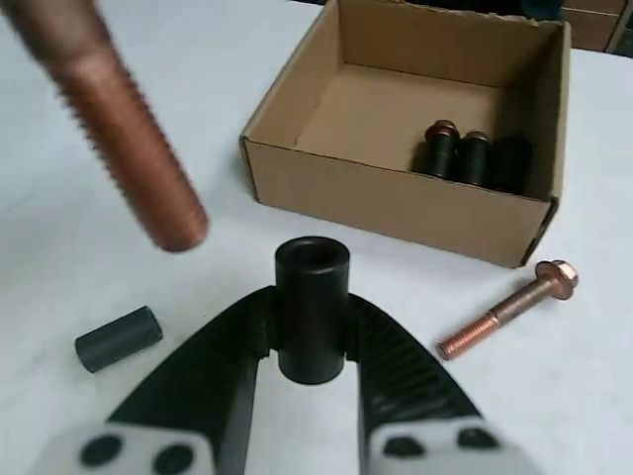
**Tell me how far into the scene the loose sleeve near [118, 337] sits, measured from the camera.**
0.200 meters

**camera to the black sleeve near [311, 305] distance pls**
0.116 meters

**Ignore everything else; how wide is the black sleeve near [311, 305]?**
0.018 meters

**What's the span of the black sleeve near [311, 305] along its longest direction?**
0.042 meters

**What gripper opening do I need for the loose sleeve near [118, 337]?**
0.017 meters

